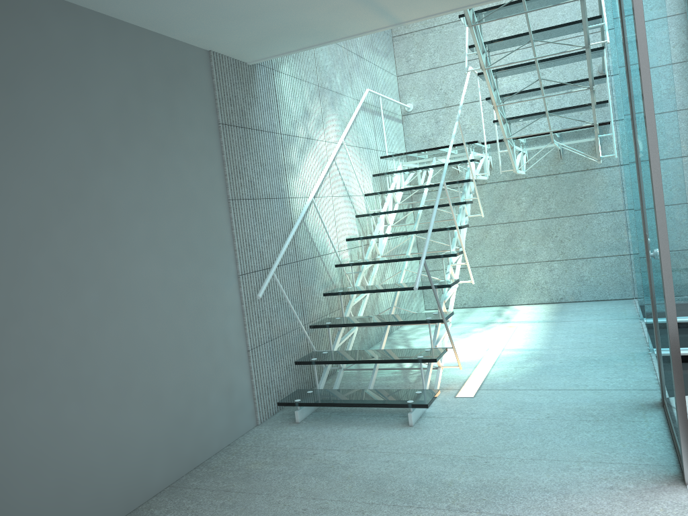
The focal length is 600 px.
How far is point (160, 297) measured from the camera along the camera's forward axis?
8.56 ft

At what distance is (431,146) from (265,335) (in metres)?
3.33

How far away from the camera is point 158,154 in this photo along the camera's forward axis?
269 cm

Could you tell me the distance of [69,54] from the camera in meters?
2.28

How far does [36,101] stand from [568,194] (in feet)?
15.3

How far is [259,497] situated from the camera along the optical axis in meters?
2.32

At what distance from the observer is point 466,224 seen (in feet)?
14.6

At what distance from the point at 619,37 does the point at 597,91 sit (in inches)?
94.8

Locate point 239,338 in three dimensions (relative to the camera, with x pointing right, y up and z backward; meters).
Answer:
(-0.55, -0.53, -3.12)

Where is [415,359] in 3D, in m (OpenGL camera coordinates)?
(0.37, -0.63, -3.10)

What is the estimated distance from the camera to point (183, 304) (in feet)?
9.00

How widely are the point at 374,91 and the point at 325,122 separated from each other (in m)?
0.94

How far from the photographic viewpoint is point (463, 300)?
6004 millimetres

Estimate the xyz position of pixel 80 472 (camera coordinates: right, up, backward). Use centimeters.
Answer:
(-94, -85, -214)

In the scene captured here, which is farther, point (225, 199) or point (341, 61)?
point (341, 61)

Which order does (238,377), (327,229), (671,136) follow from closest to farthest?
(238,377) → (671,136) → (327,229)

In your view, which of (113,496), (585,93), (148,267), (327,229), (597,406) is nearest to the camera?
(113,496)

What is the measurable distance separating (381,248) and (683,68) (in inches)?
89.4

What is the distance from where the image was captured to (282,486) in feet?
7.84

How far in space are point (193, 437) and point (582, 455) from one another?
5.47 ft

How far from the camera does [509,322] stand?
198 inches

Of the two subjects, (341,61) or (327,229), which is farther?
(341,61)
